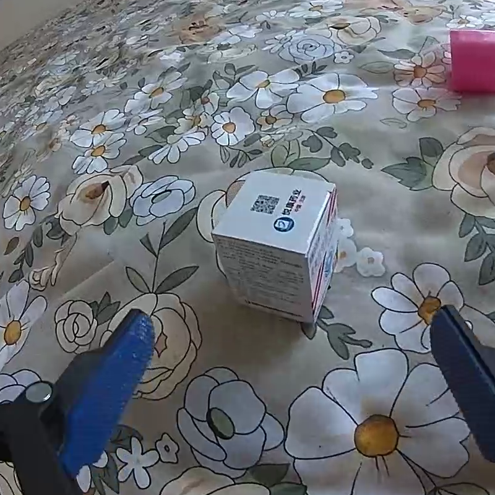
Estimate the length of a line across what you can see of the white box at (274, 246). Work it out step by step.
Actual size ≈ 6.9 cm
Opposite edges: (252, 307), (301, 175)
Size in the image = √((301 - 252)² + (307 - 175)²) = 141 px
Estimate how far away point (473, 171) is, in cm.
22.8
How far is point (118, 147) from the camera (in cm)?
33.2
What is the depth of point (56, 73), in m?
0.612
